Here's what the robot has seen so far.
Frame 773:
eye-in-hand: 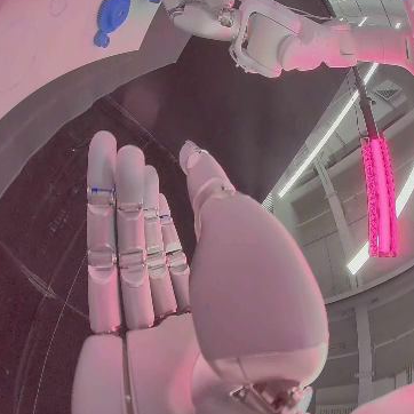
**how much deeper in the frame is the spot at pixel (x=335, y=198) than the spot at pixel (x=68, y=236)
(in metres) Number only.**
1.402

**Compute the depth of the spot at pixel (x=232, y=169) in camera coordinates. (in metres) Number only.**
1.239

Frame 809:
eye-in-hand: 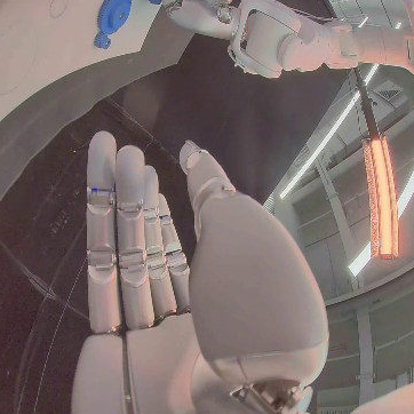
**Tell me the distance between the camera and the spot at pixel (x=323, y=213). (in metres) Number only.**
2.289

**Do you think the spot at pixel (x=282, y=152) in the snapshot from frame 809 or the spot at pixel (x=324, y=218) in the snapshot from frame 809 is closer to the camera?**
spot at pixel (x=282, y=152) in the snapshot from frame 809

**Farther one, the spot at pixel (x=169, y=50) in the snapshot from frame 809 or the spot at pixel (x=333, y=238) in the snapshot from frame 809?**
spot at pixel (x=333, y=238) in the snapshot from frame 809

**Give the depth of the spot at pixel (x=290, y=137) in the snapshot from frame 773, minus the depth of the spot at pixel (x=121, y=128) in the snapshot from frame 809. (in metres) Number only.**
0.384

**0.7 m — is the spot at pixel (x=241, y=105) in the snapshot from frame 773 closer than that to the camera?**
no

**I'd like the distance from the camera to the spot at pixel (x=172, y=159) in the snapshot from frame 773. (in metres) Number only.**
0.972

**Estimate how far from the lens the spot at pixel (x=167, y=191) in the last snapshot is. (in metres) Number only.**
0.892

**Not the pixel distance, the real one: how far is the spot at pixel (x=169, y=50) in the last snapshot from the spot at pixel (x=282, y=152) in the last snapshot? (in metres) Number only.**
1.102

